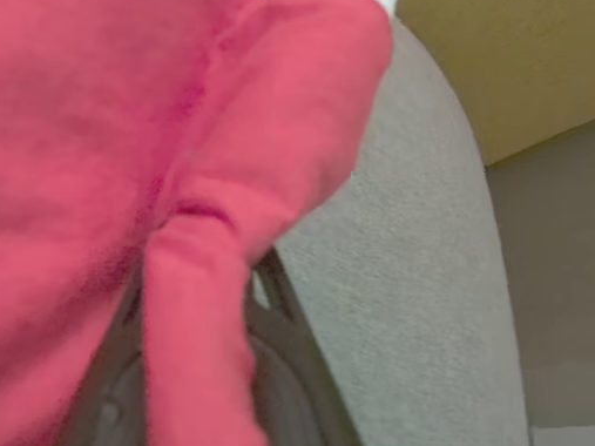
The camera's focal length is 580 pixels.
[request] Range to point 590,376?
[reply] 19.7 in
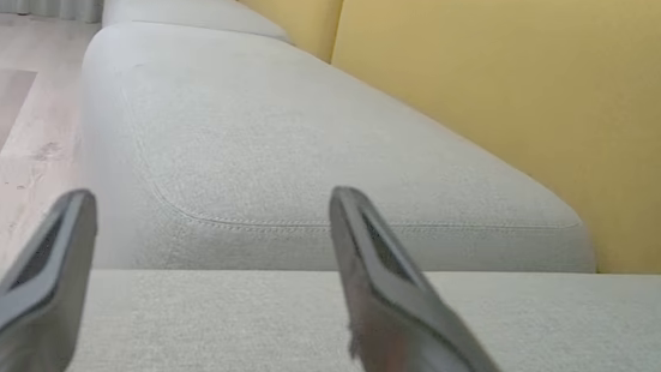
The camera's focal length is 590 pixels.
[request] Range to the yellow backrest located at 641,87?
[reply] 31.0 in
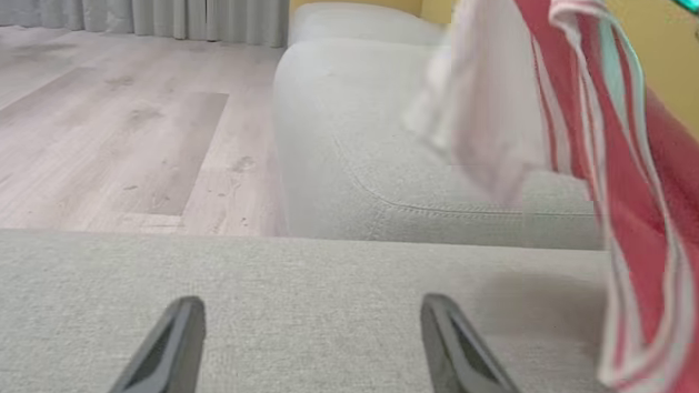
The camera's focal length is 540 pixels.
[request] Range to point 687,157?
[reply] 9.9 in
